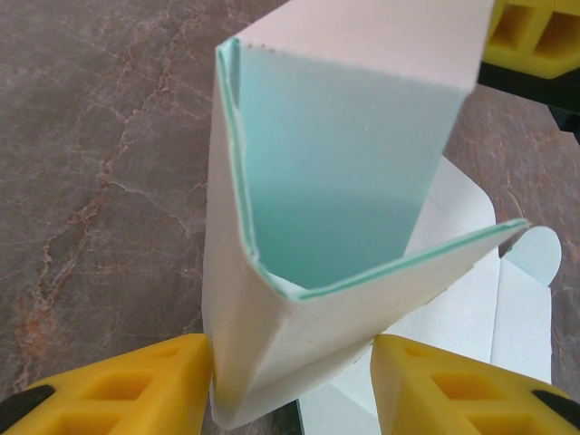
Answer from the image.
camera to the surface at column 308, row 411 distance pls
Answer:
5.4 in
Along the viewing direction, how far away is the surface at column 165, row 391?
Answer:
2.5 in
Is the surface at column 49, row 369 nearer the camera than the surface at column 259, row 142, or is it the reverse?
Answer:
the surface at column 259, row 142
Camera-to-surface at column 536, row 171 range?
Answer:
12.6 in
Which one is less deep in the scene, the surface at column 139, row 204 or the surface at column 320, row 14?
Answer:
the surface at column 320, row 14
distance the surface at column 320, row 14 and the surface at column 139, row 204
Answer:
4.3 in
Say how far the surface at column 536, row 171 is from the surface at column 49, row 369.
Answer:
14.9 in
